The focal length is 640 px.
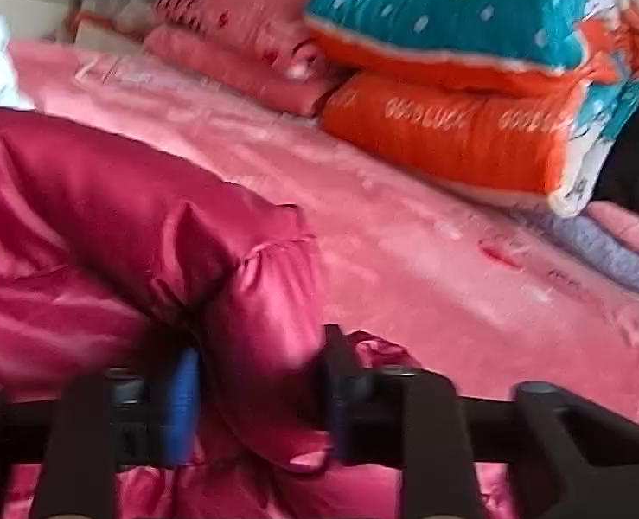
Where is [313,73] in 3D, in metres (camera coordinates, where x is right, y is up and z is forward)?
(-0.011, 0.397, 1.340)

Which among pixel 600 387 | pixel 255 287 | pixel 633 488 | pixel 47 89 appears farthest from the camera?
pixel 47 89

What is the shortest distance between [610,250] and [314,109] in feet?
2.180

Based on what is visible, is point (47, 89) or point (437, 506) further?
point (47, 89)

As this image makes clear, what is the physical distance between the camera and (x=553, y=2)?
0.959 m

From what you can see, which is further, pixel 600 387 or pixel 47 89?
pixel 47 89

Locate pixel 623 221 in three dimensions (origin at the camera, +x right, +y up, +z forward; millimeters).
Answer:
(541, 59, 1061)

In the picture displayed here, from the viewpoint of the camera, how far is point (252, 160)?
958 mm

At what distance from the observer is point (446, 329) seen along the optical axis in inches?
25.59

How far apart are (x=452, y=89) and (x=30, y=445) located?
1.142 meters

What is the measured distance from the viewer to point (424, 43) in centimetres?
113.7

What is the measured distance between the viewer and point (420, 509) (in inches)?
2.59

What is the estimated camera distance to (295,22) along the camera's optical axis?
1378 mm

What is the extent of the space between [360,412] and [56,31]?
2.480 meters

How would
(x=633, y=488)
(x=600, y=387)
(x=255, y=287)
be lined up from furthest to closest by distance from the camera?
(x=600, y=387), (x=255, y=287), (x=633, y=488)

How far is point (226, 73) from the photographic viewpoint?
1466mm

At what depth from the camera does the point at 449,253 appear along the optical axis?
2.878 feet

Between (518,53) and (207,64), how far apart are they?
2.627ft

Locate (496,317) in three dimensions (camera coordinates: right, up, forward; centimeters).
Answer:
(20.5, -6.9, 72.7)

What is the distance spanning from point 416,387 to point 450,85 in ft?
3.633

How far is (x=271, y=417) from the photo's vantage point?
0.400ft

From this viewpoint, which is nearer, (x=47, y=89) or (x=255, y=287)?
(x=255, y=287)
